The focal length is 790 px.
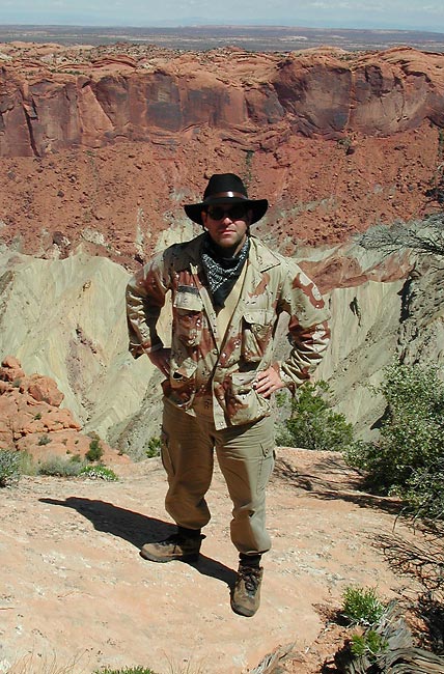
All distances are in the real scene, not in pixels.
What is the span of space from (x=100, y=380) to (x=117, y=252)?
8055 mm

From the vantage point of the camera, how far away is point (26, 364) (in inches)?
1209

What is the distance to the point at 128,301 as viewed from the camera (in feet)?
14.8

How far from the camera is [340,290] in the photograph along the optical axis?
32.7 m

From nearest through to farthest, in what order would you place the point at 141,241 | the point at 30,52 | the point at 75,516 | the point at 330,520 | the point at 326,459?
1. the point at 75,516
2. the point at 330,520
3. the point at 326,459
4. the point at 141,241
5. the point at 30,52

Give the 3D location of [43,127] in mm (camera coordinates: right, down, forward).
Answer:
(-8981, -10543, 39656)

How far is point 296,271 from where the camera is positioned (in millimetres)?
4184

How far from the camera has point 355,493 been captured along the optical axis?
8.67m

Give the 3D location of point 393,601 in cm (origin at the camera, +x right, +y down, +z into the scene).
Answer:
(98, 151, 449)

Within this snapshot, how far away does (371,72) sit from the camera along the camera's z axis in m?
40.5

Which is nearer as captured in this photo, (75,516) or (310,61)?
(75,516)

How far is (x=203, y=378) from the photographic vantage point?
414 centimetres

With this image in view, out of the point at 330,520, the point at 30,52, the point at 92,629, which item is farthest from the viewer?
the point at 30,52

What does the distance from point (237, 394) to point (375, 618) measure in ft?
4.95

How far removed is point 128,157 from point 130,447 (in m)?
21.0

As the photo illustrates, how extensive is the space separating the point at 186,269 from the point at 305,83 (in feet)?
130

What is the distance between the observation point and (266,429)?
14.1 ft

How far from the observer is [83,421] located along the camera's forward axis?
97.0ft

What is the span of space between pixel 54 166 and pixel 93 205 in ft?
9.81

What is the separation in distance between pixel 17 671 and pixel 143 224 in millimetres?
37107

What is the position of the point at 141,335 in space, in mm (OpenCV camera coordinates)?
(-458, -9, 4500)

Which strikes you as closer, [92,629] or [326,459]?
[92,629]
